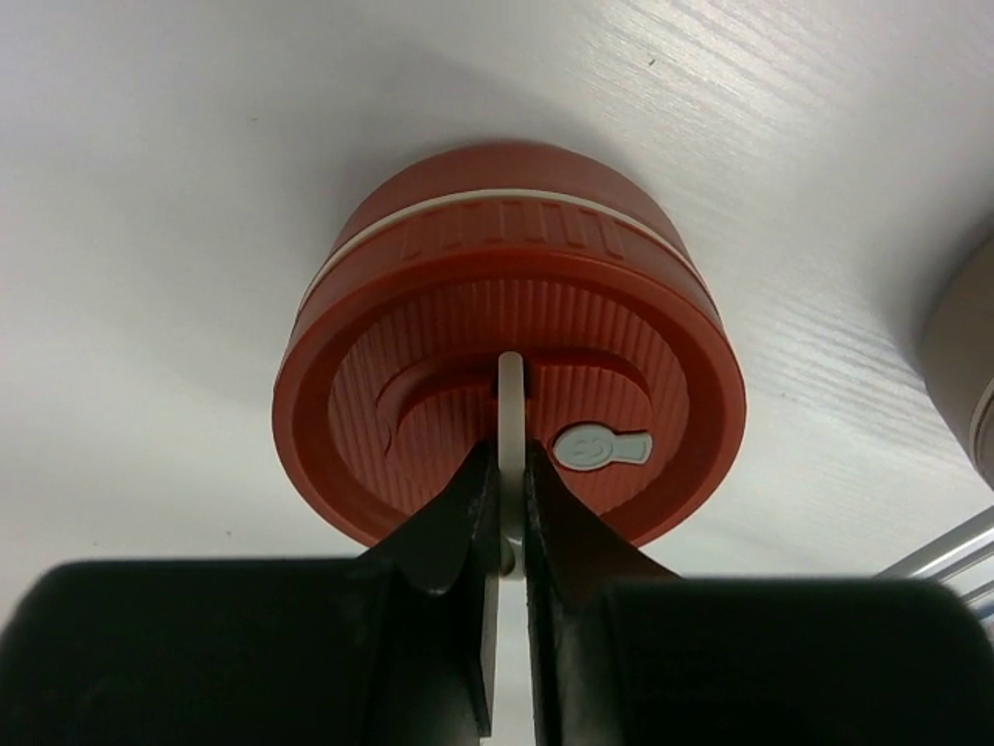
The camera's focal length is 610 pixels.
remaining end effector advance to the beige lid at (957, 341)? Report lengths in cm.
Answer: 4.2 cm
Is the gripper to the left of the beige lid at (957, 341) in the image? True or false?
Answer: true
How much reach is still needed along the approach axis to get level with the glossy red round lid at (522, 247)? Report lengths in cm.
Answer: 1.2 cm
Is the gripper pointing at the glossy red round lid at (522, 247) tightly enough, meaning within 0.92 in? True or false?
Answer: false
